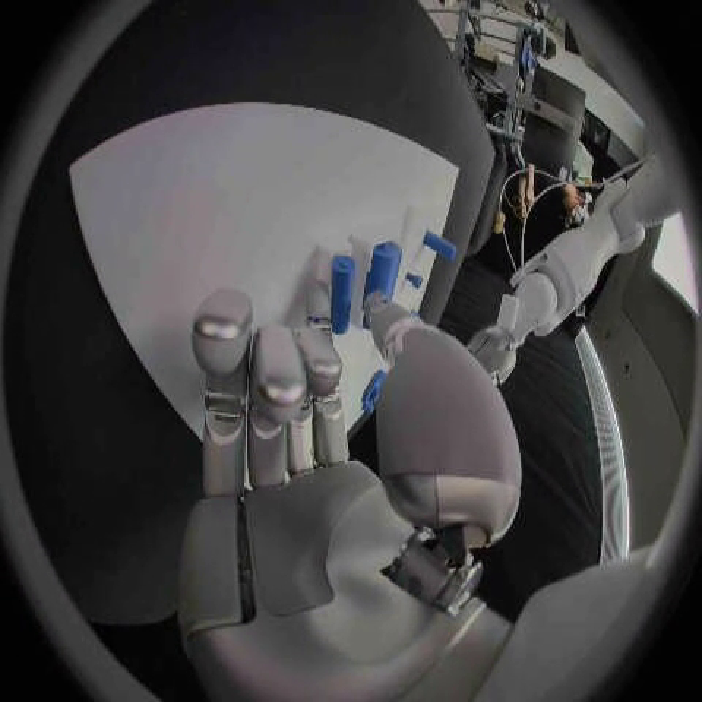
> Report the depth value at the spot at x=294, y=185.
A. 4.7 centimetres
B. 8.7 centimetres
B
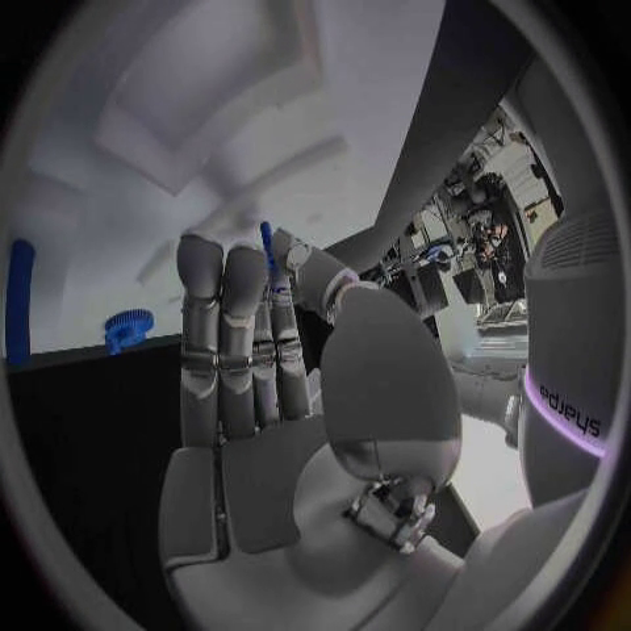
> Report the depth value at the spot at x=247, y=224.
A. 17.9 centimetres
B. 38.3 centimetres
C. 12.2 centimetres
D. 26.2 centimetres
C
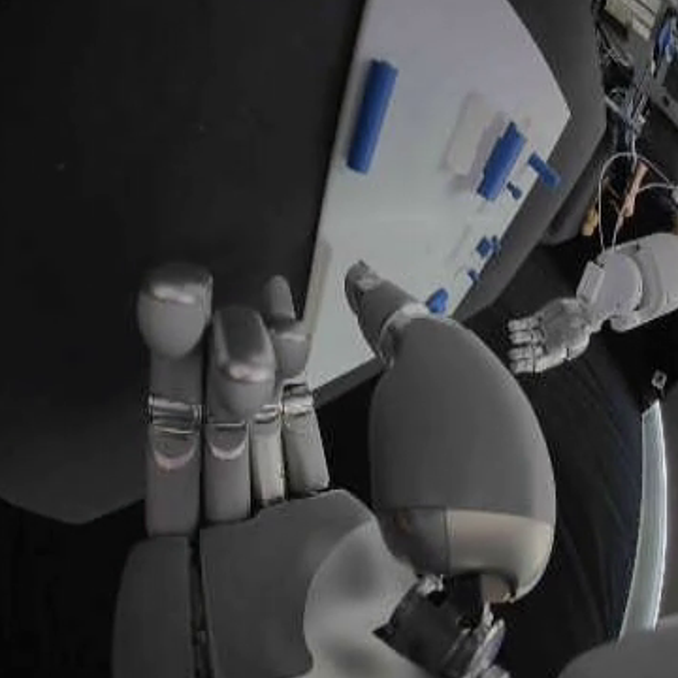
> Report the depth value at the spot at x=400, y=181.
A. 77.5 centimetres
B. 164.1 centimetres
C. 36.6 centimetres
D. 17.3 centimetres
D
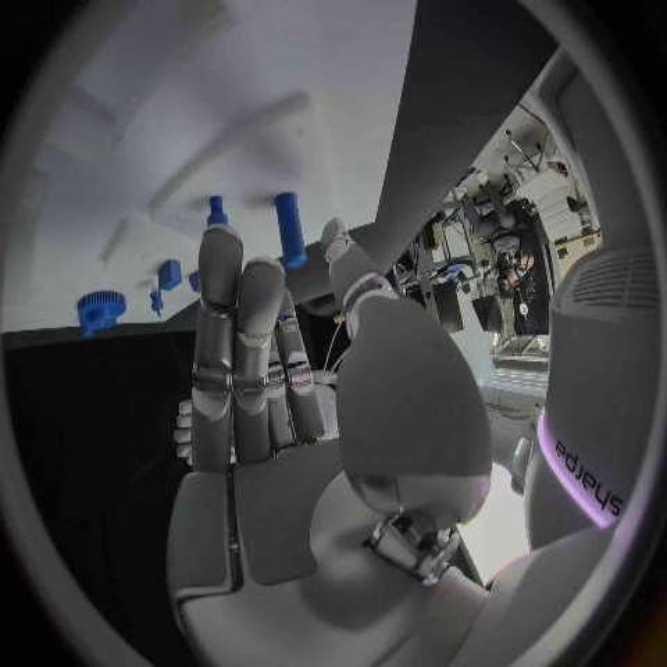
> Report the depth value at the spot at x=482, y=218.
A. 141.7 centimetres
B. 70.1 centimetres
A
